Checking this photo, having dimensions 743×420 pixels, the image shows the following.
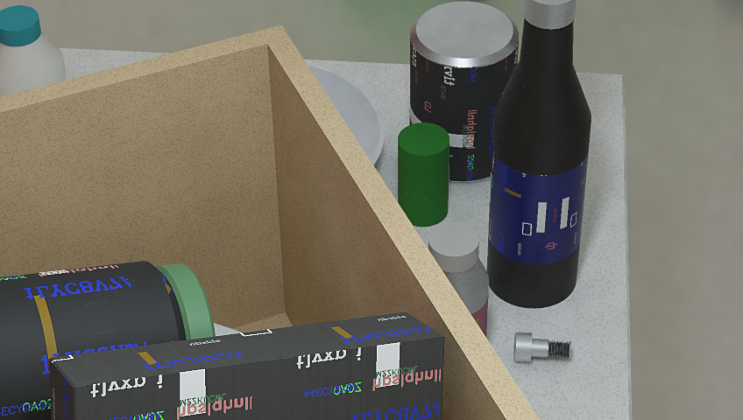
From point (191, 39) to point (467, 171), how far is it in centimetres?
143.2

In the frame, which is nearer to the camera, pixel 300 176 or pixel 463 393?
pixel 463 393

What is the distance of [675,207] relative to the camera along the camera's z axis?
7.523 ft

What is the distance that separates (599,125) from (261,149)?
336mm

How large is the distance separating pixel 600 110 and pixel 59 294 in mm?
584

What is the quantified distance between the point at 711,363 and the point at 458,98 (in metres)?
1.014

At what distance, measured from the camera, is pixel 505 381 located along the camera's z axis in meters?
0.788

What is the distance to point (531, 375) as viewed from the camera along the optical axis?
3.567 feet

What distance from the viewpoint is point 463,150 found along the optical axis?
47.23 inches

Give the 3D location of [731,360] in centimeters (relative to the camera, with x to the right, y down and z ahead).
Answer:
(43.4, 18.1, 208.8)

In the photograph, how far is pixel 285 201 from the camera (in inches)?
41.15

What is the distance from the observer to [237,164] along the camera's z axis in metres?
1.030

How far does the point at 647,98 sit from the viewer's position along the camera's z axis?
246.7cm

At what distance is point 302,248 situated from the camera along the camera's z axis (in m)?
1.036

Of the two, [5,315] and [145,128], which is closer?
[5,315]

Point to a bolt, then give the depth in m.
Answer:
[538, 347], 1.086 m

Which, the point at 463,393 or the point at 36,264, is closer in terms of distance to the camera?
the point at 463,393

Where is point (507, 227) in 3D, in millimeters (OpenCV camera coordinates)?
(86, 11, 1093)

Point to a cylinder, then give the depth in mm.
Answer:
(423, 173), 1159 mm
